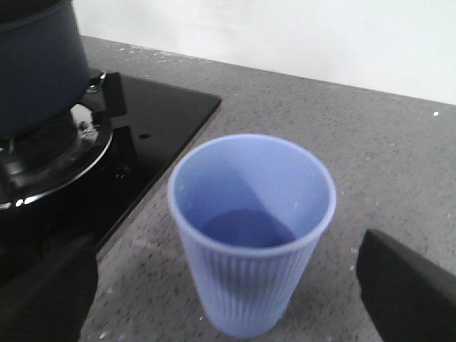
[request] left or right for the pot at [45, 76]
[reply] left
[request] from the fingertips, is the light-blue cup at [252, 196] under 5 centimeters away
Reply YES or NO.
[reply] NO
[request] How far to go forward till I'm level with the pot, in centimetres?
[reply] 17
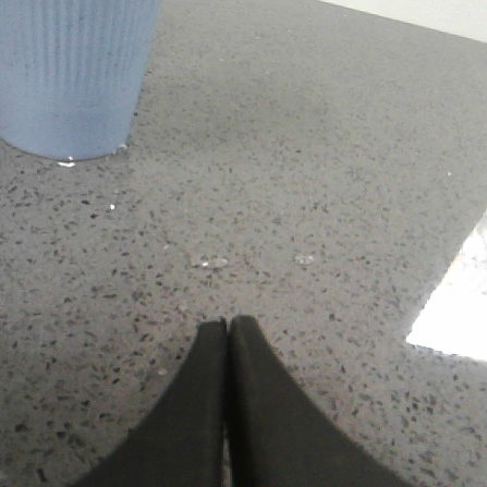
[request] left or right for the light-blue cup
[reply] left
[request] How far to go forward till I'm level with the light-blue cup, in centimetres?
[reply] 9
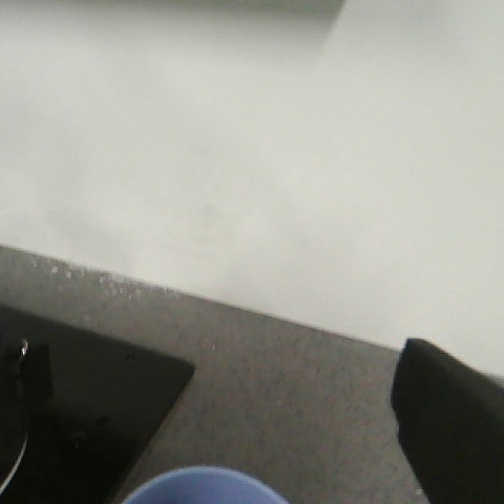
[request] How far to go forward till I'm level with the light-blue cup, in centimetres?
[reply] 7
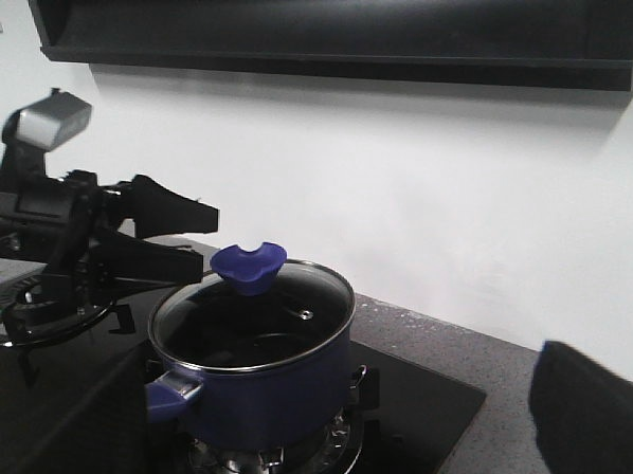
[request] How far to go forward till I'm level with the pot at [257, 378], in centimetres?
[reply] 21
